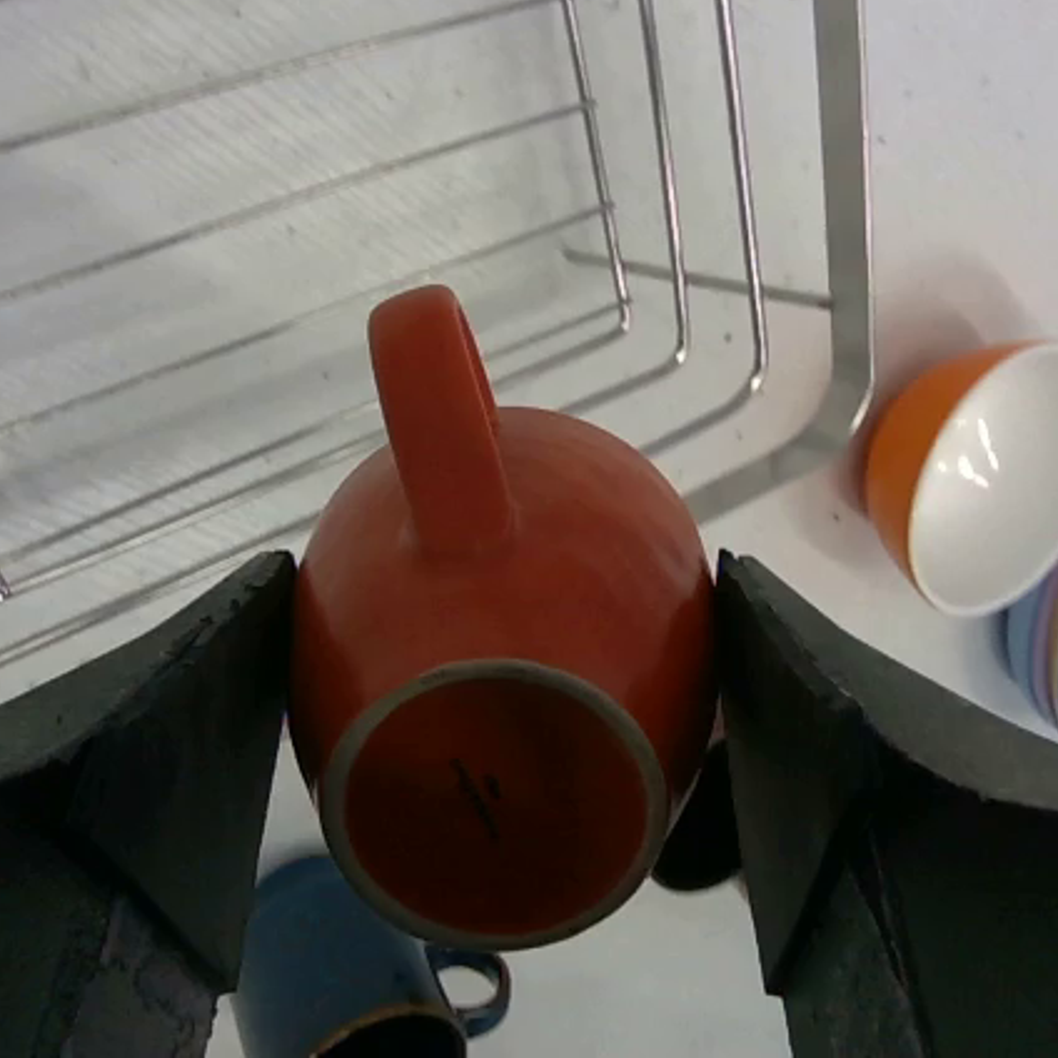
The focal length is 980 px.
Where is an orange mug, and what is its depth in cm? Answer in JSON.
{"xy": [502, 682], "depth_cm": 11.3}
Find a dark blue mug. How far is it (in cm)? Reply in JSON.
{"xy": [335, 984], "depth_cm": 29.8}
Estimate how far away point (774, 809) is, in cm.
11.0
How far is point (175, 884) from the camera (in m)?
0.096
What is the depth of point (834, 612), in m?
0.444
